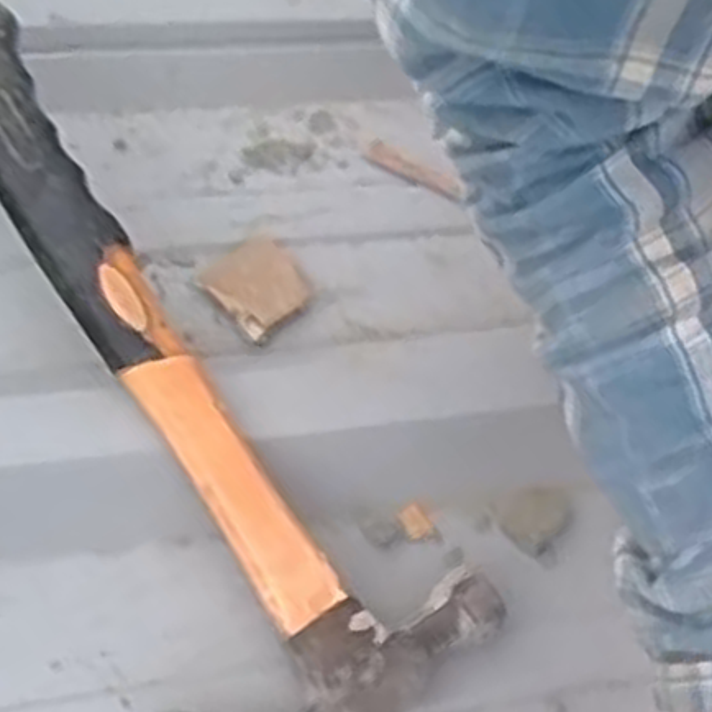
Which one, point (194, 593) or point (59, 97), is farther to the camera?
point (59, 97)

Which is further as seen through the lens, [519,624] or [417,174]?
[417,174]

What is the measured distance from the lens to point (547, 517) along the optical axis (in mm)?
489

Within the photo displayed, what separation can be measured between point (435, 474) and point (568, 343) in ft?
0.50

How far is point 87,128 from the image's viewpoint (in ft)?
1.85

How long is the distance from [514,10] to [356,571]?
277mm

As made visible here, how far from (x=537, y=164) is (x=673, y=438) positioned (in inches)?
3.41

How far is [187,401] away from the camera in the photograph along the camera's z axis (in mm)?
443

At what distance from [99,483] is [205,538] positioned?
4.7cm

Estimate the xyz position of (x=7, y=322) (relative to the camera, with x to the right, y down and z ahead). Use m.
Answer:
(-0.145, -0.014, 0.503)

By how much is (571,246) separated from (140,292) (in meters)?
0.19

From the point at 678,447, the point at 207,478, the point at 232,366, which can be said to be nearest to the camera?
the point at 678,447

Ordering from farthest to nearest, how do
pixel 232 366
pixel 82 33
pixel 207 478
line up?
pixel 82 33 → pixel 232 366 → pixel 207 478

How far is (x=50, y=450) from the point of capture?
0.45 meters

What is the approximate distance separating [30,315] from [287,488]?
0.13 m

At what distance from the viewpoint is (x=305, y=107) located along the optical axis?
583 millimetres

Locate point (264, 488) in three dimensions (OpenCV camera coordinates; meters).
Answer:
(-0.034, 0.049, 0.444)

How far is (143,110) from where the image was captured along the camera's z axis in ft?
1.87

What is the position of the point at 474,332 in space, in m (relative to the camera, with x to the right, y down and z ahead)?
(0.053, -0.011, 0.523)

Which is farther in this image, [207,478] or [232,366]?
[232,366]

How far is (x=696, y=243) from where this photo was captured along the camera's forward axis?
32.6cm

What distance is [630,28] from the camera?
0.876ft

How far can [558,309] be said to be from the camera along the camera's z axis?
1.127 feet
